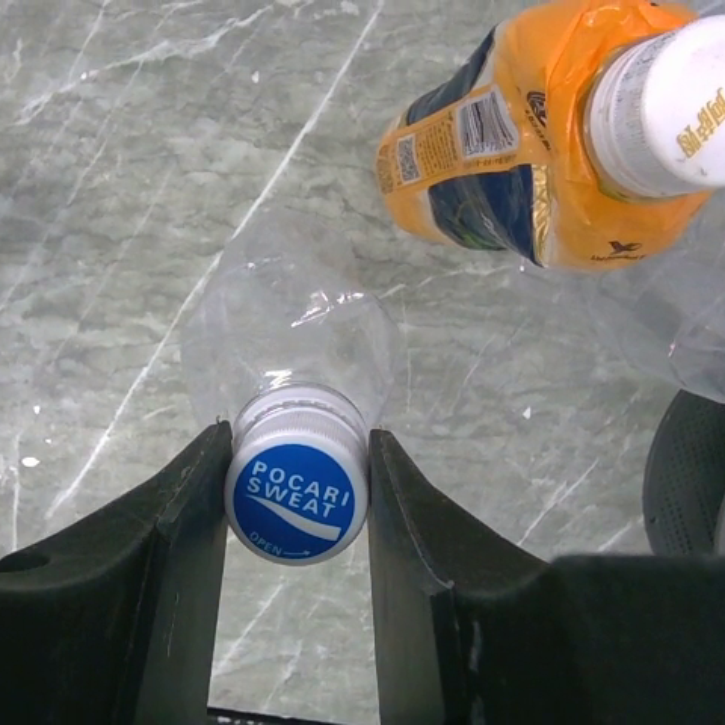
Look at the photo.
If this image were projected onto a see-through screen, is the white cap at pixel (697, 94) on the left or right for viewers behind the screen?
Left
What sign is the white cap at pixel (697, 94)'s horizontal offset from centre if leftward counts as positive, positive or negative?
Negative
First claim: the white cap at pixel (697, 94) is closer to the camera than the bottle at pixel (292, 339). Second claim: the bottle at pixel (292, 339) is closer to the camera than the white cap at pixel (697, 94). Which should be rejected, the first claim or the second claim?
The second claim
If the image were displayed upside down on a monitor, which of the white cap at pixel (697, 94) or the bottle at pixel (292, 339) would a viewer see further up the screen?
The bottle
